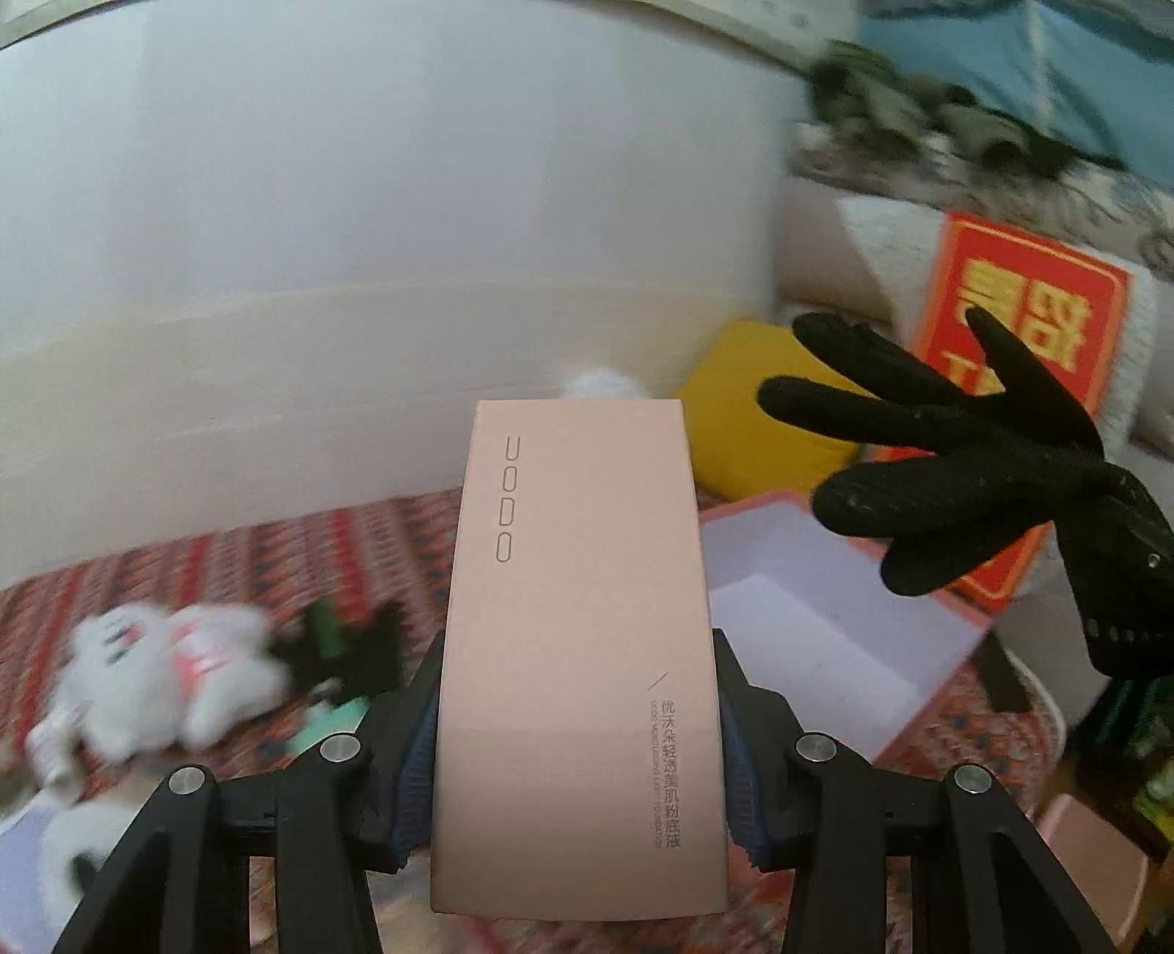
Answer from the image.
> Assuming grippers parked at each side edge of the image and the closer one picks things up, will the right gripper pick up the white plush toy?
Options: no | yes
no
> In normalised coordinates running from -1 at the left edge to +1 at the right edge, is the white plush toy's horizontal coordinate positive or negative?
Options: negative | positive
negative
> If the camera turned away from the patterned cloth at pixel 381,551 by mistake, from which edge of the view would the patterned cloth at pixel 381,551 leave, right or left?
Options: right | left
left
